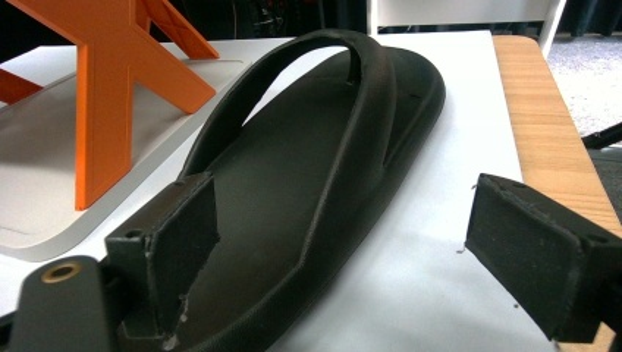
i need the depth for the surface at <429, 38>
Approx. 349 mm.
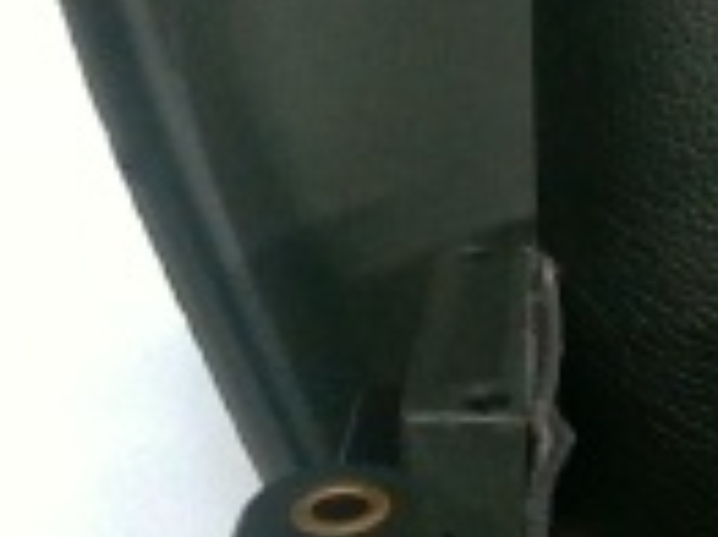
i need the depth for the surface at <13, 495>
Approx. 350 mm.
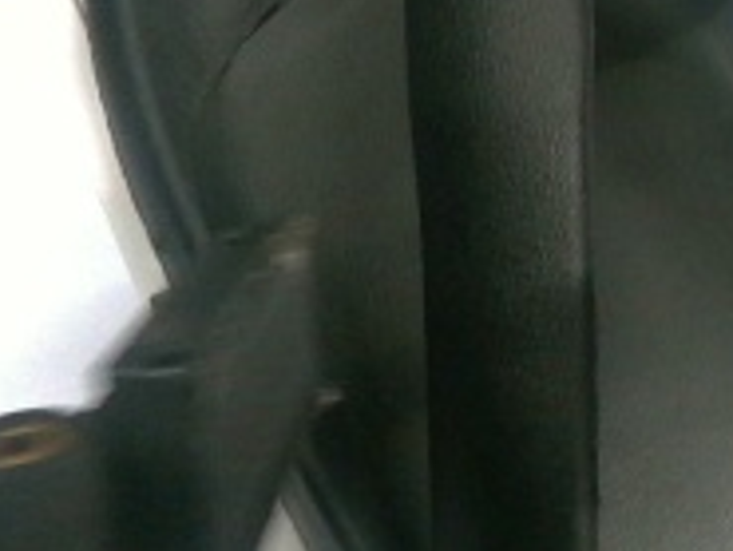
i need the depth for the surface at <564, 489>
Approx. 84 mm.
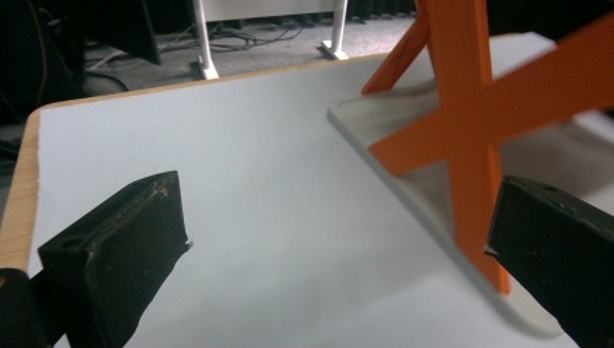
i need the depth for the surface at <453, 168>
Approx. 192 mm.
